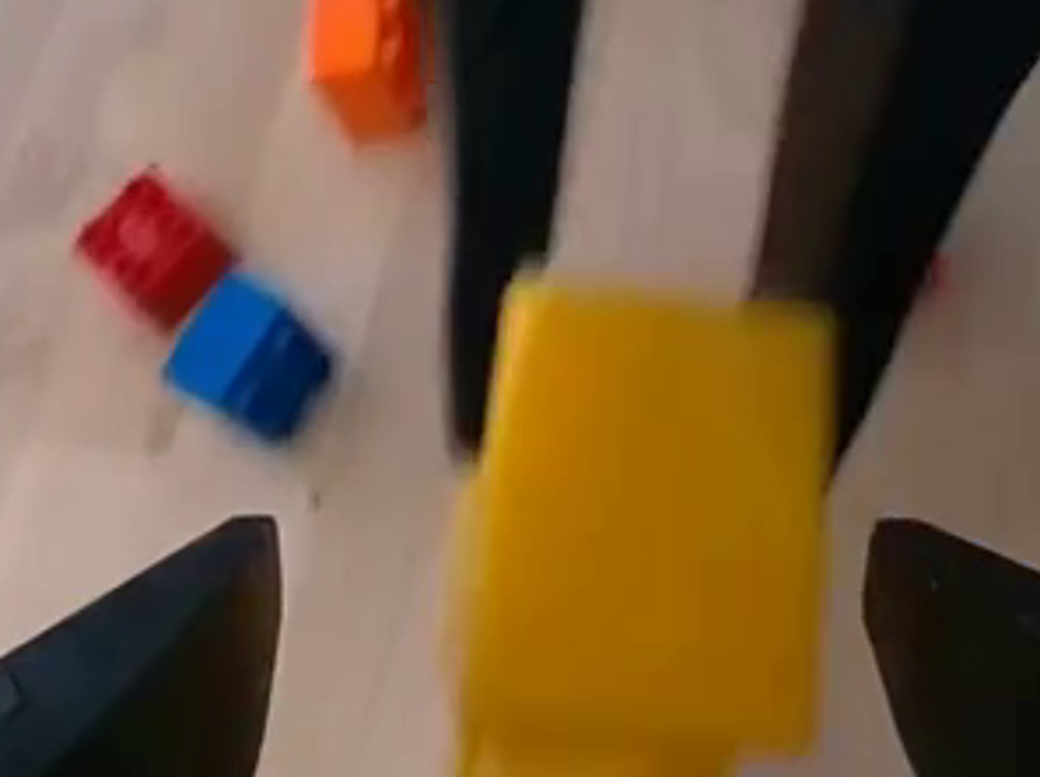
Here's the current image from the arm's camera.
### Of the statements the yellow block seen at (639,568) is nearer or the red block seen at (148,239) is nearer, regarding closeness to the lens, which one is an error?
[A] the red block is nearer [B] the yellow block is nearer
[A]

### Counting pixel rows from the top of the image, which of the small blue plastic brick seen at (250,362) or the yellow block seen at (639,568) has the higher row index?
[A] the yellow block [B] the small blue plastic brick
[A]

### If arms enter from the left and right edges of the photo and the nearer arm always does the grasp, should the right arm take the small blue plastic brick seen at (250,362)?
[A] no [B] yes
[A]

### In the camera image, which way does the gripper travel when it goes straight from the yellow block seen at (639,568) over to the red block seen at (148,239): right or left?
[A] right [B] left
[B]

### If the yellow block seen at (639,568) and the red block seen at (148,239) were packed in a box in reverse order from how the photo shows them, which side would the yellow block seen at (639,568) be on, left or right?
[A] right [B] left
[B]

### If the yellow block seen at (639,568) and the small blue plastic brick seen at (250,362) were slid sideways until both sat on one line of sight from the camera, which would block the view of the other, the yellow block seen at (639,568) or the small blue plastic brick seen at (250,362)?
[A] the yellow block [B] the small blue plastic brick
[A]

